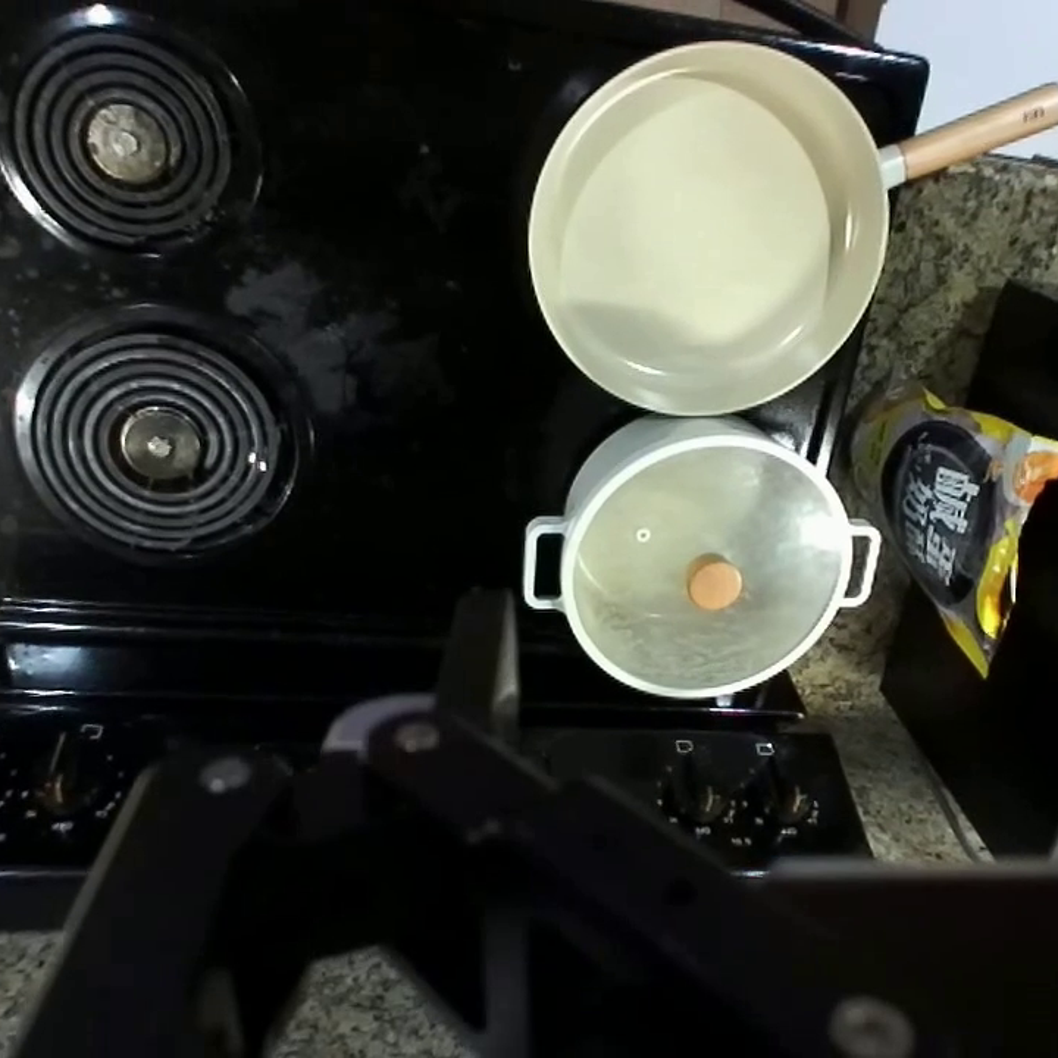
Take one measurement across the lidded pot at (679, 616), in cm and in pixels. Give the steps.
Actual size ≈ 23.9 cm
Edges: (603, 668), (795, 450)
Apparent size = √((795 - 603)² + (668 - 450)²) = 290 px
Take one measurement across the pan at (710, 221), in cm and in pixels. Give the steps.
Actual size ≈ 24.8 cm
Edges: (648, 59), (877, 283)
Apparent size = √((877 - 648)² + (283 - 59)²) = 320 px
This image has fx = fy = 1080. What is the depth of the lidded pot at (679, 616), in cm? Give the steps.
Distance from the camera = focal length × actual size / apparent size = 1080 × 23.9 / 290 = 89.0 cm
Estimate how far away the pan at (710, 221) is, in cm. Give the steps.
Distance from the camera = focal length × actual size / apparent size = 1080 × 24.8 / 320 = 83.7 cm
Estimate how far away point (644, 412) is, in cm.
94.5
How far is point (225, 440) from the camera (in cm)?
89.1
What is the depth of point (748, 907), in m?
0.084
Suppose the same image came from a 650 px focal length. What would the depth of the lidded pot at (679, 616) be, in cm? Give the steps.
Distance from the camera = focal length × actual size / apparent size = 650 × 23.9 / 290 = 53.6 cm
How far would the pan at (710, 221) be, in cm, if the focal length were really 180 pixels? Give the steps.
Distance from the camera = focal length × actual size / apparent size = 180 × 24.8 / 320 = 13.9 cm
